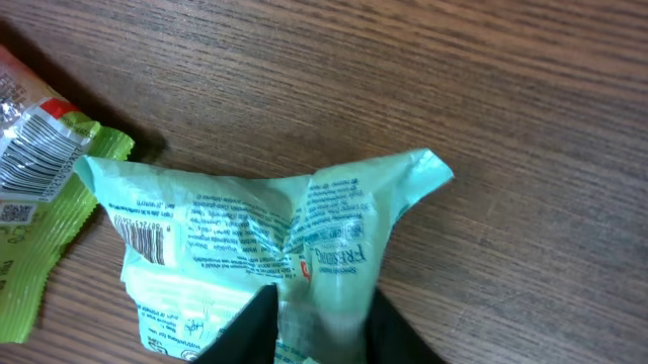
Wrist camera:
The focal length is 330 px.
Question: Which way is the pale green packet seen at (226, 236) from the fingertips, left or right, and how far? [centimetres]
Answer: Just about 2.8 centimetres left.

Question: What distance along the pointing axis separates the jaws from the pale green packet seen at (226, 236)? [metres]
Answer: Roughly 0.010 metres.

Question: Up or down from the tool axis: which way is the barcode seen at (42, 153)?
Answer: Move the gripper up.

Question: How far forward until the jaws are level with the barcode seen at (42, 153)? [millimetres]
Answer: 34 millimetres along the approach axis.

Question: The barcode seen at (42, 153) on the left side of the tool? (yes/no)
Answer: yes

